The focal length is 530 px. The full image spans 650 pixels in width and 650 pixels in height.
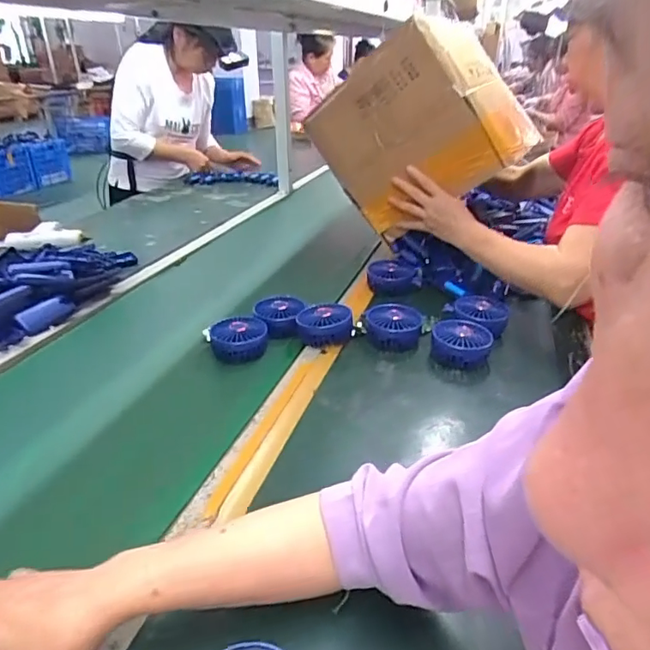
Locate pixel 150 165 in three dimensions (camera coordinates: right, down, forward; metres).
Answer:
(-0.562, -0.512, 1.708)

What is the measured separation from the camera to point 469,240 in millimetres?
936

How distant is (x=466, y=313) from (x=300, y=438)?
14.18 inches

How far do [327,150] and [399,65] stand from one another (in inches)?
6.85

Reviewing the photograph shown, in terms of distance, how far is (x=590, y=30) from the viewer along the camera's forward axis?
849 millimetres

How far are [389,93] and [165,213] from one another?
30.49 inches

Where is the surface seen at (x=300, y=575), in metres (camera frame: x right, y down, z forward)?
(-0.019, 0.197, 0.416)

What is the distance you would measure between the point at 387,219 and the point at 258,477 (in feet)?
1.96

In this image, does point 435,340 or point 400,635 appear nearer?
point 400,635

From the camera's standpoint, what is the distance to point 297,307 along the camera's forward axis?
0.85m

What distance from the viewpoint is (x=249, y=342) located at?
0.77 m

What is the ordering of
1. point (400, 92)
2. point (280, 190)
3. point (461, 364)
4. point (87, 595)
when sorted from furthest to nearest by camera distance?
point (280, 190) > point (400, 92) > point (461, 364) > point (87, 595)

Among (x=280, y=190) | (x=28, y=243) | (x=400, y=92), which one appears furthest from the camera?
(x=280, y=190)

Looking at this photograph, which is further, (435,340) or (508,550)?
(435,340)

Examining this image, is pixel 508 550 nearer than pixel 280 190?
Yes

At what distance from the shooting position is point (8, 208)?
1607mm

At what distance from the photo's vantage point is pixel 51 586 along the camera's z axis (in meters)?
0.38

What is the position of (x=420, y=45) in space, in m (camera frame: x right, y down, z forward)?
(0.149, -0.436, 0.826)

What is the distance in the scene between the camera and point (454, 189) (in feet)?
3.02

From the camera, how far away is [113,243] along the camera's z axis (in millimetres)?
1220

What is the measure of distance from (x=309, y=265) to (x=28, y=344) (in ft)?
1.83

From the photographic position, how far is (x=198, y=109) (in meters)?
1.78

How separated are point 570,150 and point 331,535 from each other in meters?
1.02
